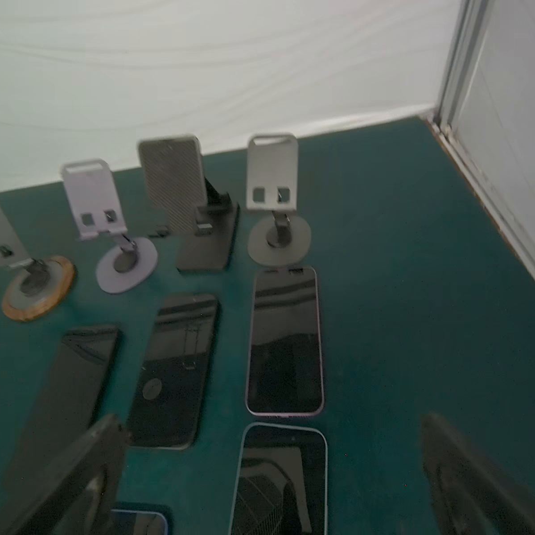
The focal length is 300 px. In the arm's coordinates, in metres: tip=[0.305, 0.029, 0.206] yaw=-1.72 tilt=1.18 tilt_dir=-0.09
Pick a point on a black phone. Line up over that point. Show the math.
Black phone: at (282, 489)
Going straight down, the gripper lands at: (295, 500)
Offset right in the picture: about -0.009 m
Offset up in the picture: about 0.008 m
Picture right, in the arm's axes = (cos(yaw), sin(yaw)) = (cos(-1.72), sin(-1.72)) = (-0.149, -0.989)
Picture up, in the arm's axes = (-sin(yaw), cos(yaw)) = (0.989, -0.149)
Move = offset right * picture right + offset up * picture up = -0.009 * (-0.149, -0.989) + 0.008 * (0.989, -0.149) = (0.009, 0.008) m
New position = tip + move = (0.305, 0.029) + (0.009, 0.008) = (0.314, 0.037) m
Length of the move = sqrt(0.009^2 + 0.008^2) = 0.012 m
Lined up before moving (within 0.02 m)? 0.012 < 0.02, so yes
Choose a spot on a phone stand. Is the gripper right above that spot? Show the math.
Phone stand: at (128, 264)
Going straight down, the gripper lands at: (295, 500)
Offset right in the picture: about -0.210 m
Offset up in the picture: about 0.246 m
Picture right, in the arm's axes = (cos(yaw), sin(yaw)) = (cos(-1.72), sin(-1.72)) = (-0.149, -0.989)
Picture up, in the arm's axes = (-sin(yaw), cos(yaw)) = (0.989, -0.149)
Move = offset right * picture right + offset up * picture up = -0.210 * (-0.149, -0.989) + 0.246 * (0.989, -0.149) = (0.275, 0.171) m
New position = tip + move = (0.305, 0.029) + (0.275, 0.171) = (0.580, 0.200) m
Length of the move = sqrt(0.275^2 + 0.171^2) = 0.324 m
Lined up (within 0.02 m)? 0.324 >= 0.02, so no
